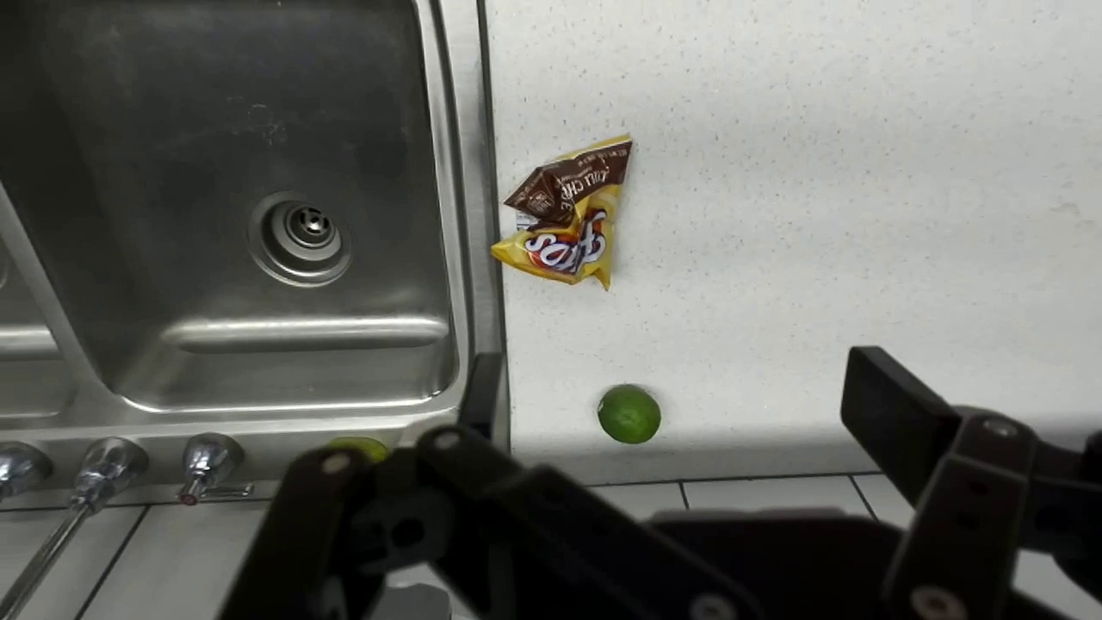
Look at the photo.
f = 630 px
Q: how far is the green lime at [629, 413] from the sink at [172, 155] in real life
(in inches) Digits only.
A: 21.0
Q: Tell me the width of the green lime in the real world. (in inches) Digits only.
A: 2.6
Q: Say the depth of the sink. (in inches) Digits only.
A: 25.2
